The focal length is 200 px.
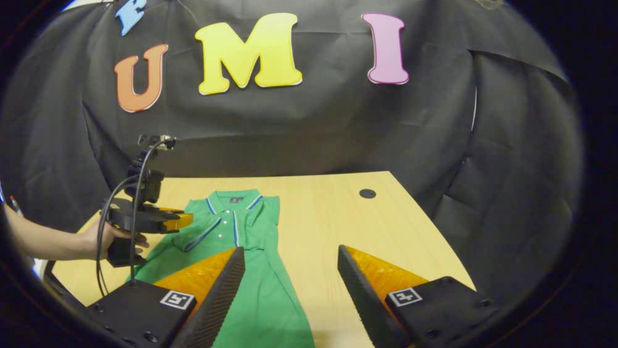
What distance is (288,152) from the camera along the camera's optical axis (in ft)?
2.215

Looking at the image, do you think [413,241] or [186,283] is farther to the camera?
[413,241]

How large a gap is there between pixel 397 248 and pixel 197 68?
32.86 inches

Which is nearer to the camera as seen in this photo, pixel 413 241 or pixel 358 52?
pixel 413 241

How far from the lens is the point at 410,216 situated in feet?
1.612

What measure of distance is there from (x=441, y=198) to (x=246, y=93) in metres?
0.997

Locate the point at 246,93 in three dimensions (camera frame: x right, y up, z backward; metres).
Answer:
(-0.194, 0.290, -0.558)

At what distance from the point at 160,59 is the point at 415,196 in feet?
4.092

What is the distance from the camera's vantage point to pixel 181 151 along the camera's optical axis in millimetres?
631

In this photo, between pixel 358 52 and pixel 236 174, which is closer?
pixel 358 52

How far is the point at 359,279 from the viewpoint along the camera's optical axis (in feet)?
0.327

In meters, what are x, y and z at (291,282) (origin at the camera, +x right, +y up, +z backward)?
(-0.027, -0.230, -0.318)

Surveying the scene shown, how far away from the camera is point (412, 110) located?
61.4cm

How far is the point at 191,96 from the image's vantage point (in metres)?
0.540

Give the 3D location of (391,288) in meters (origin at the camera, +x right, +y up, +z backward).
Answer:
(0.047, -0.071, -0.084)

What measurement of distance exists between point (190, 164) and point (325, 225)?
1.838 ft

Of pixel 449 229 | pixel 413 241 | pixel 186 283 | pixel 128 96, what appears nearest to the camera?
pixel 186 283

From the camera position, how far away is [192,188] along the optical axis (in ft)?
2.057

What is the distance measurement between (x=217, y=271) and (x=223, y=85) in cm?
62.8

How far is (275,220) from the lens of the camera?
48.8 cm

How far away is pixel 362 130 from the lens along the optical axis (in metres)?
0.649

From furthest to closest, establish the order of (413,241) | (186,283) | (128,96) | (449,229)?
(449,229), (128,96), (413,241), (186,283)

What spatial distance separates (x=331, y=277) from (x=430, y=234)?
281mm
